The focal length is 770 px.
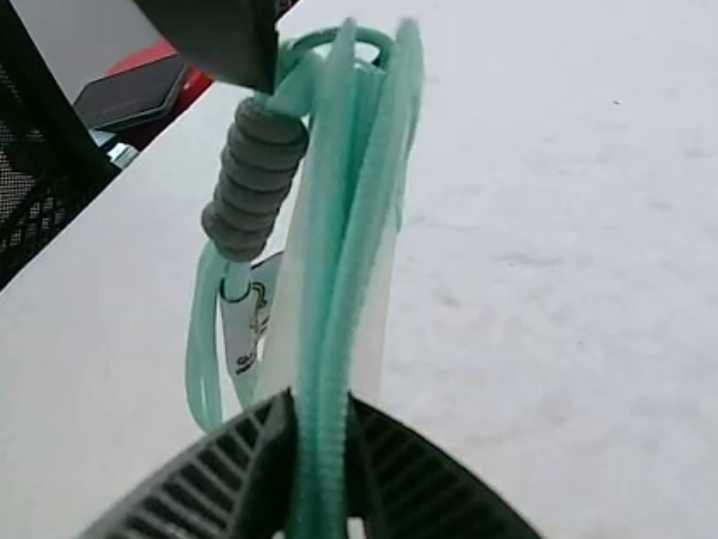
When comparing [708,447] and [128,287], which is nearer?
[708,447]

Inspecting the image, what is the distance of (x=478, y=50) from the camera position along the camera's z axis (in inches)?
17.46

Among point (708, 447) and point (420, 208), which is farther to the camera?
point (420, 208)

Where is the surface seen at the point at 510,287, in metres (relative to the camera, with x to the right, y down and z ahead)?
(0.063, 0.007, 0.320)

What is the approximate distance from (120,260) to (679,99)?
12.42 inches

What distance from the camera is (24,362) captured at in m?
0.432

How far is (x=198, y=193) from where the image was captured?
46.8 centimetres

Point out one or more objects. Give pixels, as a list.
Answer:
- pull cord (254,179)

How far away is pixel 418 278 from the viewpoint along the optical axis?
13.58 inches

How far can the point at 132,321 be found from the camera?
41.4 cm

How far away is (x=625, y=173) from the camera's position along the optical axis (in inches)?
13.18

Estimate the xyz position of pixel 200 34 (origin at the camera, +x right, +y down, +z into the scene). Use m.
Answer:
(-0.025, -0.037, 0.120)

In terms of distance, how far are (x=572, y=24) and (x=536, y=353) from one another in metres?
0.216

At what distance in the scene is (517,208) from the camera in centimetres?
34.7

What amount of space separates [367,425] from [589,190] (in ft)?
0.810

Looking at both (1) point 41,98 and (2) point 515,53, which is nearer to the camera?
(2) point 515,53

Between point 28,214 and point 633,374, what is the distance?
56.7 cm

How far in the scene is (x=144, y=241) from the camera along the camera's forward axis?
46.1 centimetres
